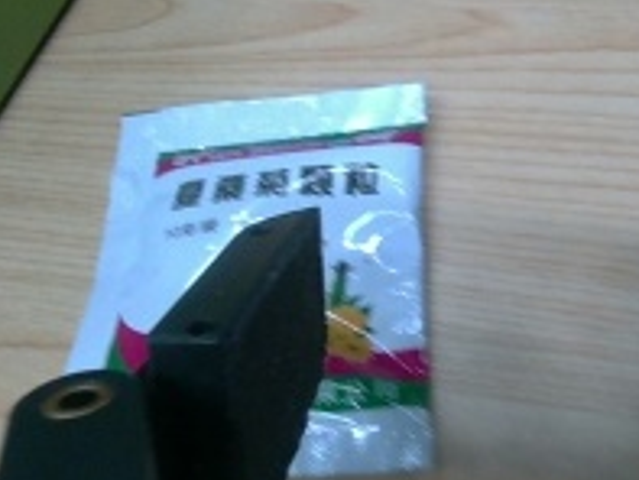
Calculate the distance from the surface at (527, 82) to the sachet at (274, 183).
0.061 m

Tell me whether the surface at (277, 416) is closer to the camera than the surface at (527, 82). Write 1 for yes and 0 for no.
1

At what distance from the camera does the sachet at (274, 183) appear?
0.148 m

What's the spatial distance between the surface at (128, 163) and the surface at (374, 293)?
0.067 m

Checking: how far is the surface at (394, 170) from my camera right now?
0.143 m

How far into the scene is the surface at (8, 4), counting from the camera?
0.187 m

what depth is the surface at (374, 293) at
0.133 m

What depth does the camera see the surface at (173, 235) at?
0.148 m

